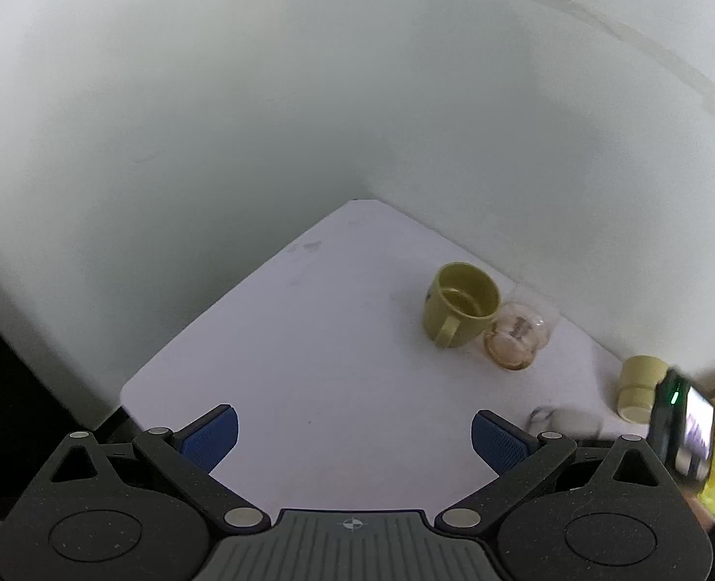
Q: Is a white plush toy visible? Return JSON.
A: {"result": false}
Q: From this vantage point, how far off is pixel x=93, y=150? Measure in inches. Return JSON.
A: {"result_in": 19.3}
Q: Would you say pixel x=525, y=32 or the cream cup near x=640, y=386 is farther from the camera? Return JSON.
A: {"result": "cream cup near x=640, y=386"}
